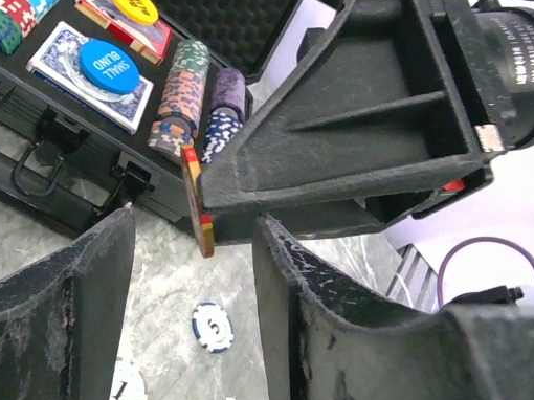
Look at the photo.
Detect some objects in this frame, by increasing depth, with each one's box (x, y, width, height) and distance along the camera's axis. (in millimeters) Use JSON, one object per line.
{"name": "white playing card deck", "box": [27, 22, 126, 113], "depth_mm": 329}
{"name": "blue poker chip", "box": [77, 39, 62, 56], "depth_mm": 339}
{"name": "white poker chip", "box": [192, 302, 43, 51], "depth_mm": 359}

